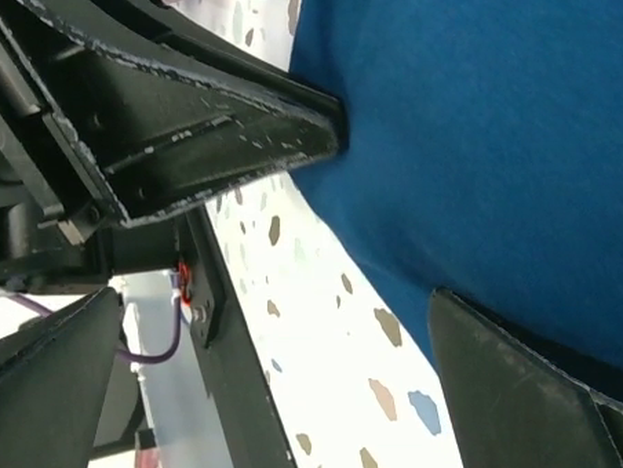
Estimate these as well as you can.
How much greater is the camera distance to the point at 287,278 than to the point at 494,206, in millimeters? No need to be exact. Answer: 159 millimetres
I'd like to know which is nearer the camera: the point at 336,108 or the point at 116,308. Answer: The point at 116,308
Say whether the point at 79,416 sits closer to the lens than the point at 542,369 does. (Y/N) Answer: N
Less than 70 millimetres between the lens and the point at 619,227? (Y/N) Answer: N
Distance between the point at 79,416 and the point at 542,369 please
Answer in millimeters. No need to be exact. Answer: 95 millimetres
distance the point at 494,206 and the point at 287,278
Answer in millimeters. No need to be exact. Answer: 171 millimetres
